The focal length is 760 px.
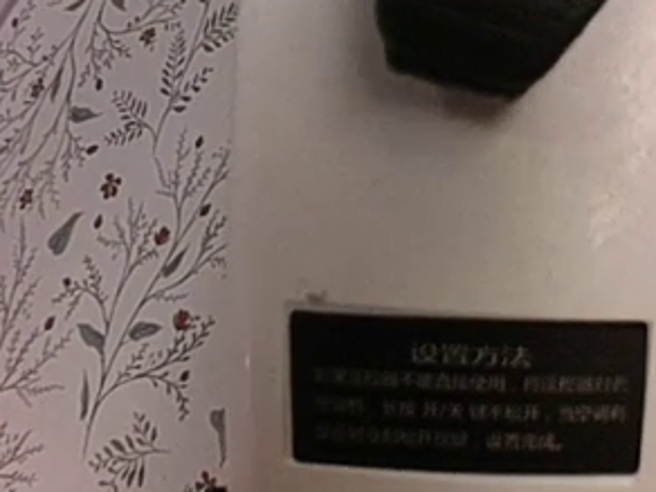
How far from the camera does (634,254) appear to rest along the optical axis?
0.071m

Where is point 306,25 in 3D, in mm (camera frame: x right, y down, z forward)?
(-2, -22, 76)

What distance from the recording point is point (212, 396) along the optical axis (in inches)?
15.10

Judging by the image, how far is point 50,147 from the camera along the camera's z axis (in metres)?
0.505

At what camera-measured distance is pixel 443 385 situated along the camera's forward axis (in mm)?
77

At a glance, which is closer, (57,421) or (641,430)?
(641,430)

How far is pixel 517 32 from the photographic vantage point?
6.1 centimetres

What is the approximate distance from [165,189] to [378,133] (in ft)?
1.247

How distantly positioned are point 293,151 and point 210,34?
413 mm

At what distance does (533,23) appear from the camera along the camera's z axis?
0.197 feet

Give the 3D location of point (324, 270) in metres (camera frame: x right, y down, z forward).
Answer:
(0.000, 0.003, 0.079)

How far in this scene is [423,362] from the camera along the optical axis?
77 millimetres

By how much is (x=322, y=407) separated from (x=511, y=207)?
0.029 m

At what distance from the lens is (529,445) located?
7.6 centimetres

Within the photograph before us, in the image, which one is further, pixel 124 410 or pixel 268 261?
pixel 124 410

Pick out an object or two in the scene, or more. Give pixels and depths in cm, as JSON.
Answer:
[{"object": "remote control", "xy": [479, 216], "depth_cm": 7.4}, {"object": "table", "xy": [32, 284], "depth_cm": 47.1}]
